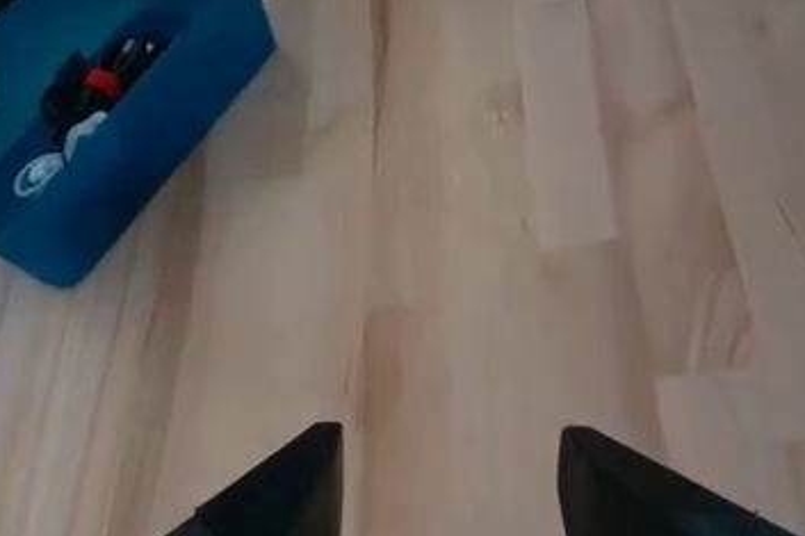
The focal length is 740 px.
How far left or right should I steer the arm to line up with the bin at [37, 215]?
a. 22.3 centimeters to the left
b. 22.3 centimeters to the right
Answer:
a
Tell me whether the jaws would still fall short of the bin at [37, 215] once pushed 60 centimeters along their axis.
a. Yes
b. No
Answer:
b
